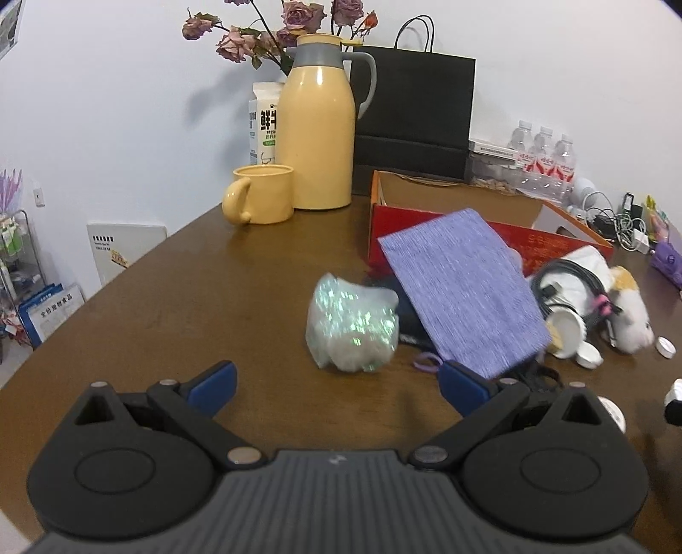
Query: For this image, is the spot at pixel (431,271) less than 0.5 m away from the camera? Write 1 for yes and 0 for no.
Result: 1
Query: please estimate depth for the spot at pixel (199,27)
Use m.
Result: 0.44 m
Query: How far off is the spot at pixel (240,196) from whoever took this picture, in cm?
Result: 41 cm
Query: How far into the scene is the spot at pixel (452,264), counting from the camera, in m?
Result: 0.24 m
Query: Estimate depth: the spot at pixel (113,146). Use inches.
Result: 30 in
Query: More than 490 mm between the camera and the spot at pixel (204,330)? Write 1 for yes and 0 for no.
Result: 0
